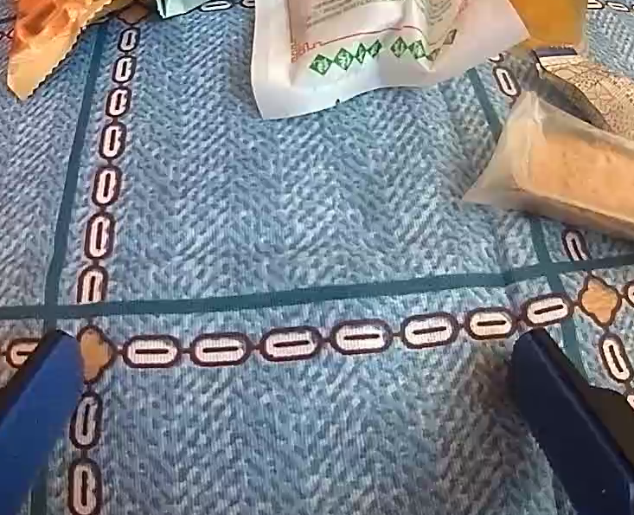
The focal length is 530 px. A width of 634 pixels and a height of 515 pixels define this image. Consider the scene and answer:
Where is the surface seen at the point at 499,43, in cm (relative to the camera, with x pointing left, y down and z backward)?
(-5.1, -5.7, -13.2)

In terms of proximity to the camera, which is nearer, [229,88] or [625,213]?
[625,213]

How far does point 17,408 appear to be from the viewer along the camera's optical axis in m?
0.081

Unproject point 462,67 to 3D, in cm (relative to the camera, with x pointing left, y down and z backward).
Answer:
(-4.1, -5.2, -13.9)

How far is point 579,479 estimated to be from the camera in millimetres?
81

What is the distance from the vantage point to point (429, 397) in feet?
0.373

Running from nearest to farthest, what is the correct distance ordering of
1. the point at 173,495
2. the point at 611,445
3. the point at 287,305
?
the point at 611,445
the point at 173,495
the point at 287,305

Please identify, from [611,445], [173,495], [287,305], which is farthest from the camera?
[287,305]

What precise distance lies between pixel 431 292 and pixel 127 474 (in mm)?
80

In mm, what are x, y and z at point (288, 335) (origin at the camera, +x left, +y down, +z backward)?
(6, 18, -120)

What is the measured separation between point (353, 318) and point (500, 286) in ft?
0.125

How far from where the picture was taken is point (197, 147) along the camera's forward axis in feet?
0.475

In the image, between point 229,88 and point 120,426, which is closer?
point 120,426

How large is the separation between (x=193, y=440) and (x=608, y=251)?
4.58 inches

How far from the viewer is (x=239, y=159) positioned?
14.3 centimetres

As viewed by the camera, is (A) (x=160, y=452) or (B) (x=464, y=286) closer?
(A) (x=160, y=452)

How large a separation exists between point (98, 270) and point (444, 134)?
0.103 meters

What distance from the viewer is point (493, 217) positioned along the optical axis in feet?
0.445

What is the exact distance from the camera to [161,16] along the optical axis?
16.7 cm

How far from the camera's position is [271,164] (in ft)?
0.469

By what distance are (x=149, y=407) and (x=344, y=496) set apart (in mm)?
46

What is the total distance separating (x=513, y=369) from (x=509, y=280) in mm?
25

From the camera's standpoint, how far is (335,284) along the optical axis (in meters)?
0.124
